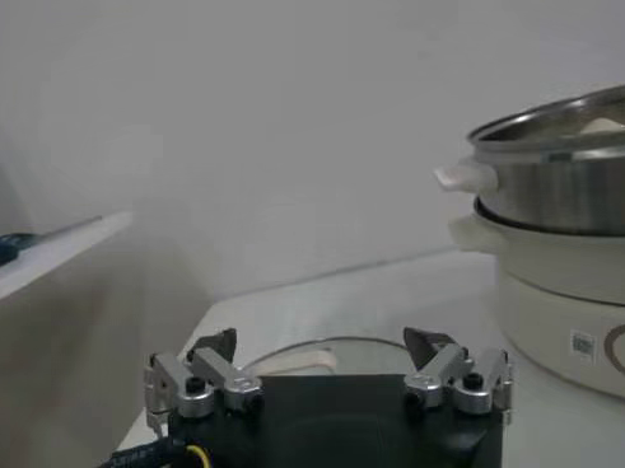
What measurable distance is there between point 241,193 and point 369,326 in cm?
33.4

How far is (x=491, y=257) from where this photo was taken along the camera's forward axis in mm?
661

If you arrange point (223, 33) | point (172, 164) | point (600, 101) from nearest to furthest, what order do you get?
point (600, 101)
point (223, 33)
point (172, 164)

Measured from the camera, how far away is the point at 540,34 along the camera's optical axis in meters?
0.646

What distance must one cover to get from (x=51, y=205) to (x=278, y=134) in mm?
449

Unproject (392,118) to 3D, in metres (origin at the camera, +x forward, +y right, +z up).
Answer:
(0.691, 0.131, 0.188)

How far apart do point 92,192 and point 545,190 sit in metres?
0.726

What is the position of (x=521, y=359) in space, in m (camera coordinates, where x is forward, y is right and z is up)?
(0.418, 0.207, -0.124)

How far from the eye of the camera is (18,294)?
81.7 centimetres

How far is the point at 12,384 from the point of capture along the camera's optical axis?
34.50 inches

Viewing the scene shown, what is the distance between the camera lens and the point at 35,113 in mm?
722

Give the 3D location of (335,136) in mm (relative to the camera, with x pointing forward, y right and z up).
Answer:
(704, 38, 163)

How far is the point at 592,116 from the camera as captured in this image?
479mm

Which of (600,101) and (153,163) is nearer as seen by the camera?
(600,101)

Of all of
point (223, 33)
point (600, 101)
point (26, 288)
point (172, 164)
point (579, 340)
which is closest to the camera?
point (579, 340)

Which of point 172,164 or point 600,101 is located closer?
point 600,101

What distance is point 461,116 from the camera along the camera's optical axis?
684 mm

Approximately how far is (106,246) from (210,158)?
27.0 cm

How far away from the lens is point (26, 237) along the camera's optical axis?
68.9cm

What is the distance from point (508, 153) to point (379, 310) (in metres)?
0.310

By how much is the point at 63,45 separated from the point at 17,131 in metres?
0.179

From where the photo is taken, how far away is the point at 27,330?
83.7cm
